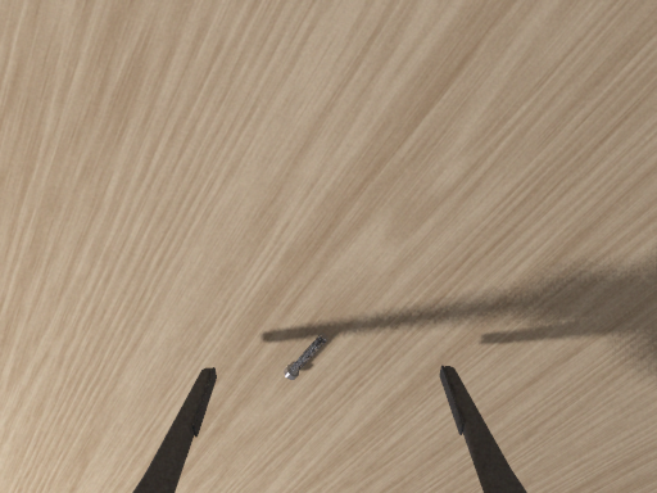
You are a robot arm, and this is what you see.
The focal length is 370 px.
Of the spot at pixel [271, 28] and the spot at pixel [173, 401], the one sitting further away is the spot at pixel [173, 401].
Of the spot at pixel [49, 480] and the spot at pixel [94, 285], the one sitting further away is the spot at pixel [49, 480].
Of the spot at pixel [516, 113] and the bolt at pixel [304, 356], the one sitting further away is the bolt at pixel [304, 356].
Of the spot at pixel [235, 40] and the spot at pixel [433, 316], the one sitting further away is the spot at pixel [433, 316].
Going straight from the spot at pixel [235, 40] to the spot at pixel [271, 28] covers 0.011 m.
